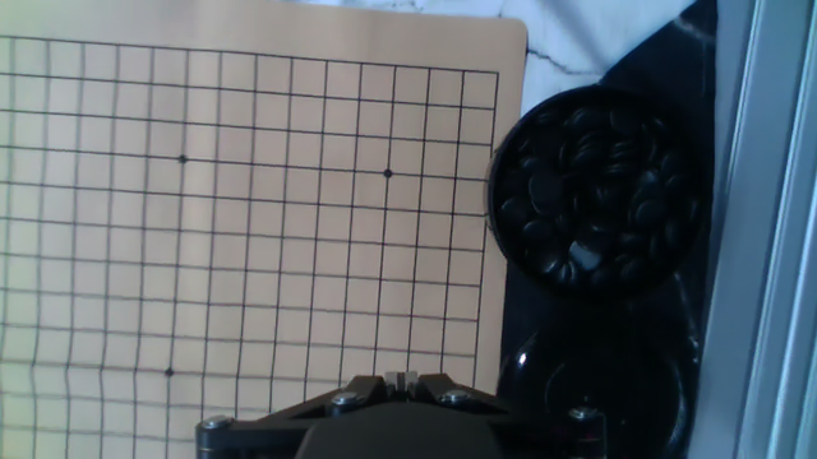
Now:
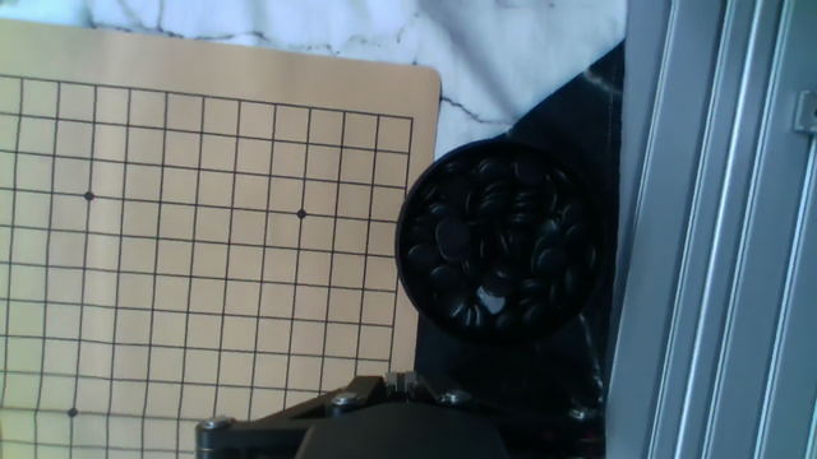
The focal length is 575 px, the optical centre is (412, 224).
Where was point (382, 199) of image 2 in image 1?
[468, 157]
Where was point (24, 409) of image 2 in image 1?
[124, 369]
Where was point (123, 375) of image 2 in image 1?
[217, 335]
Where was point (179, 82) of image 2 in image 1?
[269, 43]
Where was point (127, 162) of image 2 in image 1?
[219, 125]
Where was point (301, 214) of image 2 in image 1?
[388, 174]
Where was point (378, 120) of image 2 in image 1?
[463, 76]
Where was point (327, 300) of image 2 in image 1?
[414, 260]
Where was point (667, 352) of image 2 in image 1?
[764, 311]
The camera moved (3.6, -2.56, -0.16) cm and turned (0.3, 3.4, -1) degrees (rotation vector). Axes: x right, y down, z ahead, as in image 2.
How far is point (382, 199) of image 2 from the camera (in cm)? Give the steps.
Same point in image 1: (468, 157)
Lens distortion: small
Without the rotation = (468, 157) rotated by (-0.3, -3.4, 1) degrees = (435, 161)
Disparity in x = 435 - 382 = 53 px
Pixels from centre = 435 - 412 = 23 px
Depth = (focal length * move right - pixels from centre * move ahead) / disparity = (575 * 3.6 - 23 * (-0.16)) / 53 = (2070 - (-3.68)) / 53 = 2073.68 / 53 = 39.1 cm
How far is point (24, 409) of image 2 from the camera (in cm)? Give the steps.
Same point in image 1: (124, 369)
Lens distortion: small
Without the rotation = (124, 369) rotated by (-0.3, -3.4, 1) degrees = (77, 371)
Disparity in x = 77 - 24 = 53 px
Pixels from centre = 77 - 412 = -335 px
Depth = (focal length * move right - pixels from centre * move ahead) / disparity = (575 * 3.6 - (-335) * (-0.16)) / 53 = (2070 - 53.6) / 53 = 2016.4 / 53 = 38.0 cm
